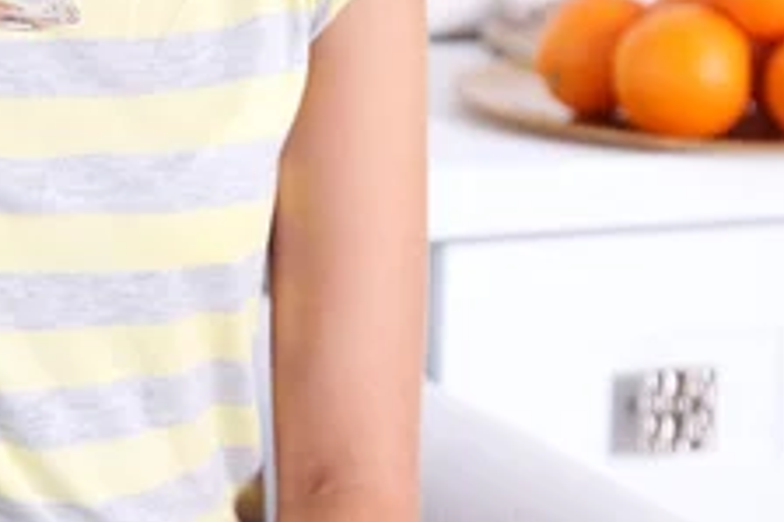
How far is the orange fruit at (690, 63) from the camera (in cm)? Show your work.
Opposite edges: (611, 71), (753, 71)
Physical size: about 10.9 cm
Size in pixels = 753 - 611 = 142 px
Focal length: about 2690 px
Distance from the camera = focal length * physical size / size in pixels = 2690 * 10.9 / 142 = 206.5 cm
